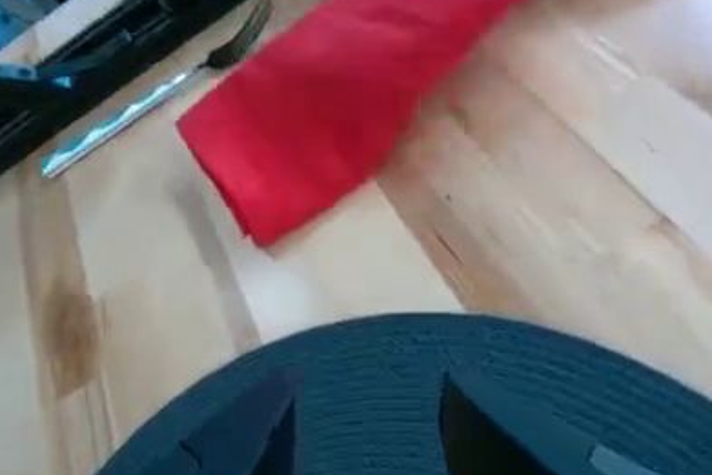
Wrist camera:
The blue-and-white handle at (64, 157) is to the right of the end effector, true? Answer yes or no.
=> no
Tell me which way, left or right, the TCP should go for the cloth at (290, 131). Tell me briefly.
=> Hmm, left.
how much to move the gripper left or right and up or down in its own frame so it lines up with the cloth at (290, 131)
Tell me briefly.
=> Move the gripper 3.3 centimeters left and 2.8 centimeters up.
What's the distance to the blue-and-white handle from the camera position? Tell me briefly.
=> About 43.9 centimeters.
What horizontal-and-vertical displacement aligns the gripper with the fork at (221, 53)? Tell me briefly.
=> 8.9 centimeters left and 7.4 centimeters up, roughly.
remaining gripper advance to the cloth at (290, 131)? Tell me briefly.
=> About 25.3 centimeters, forward only.
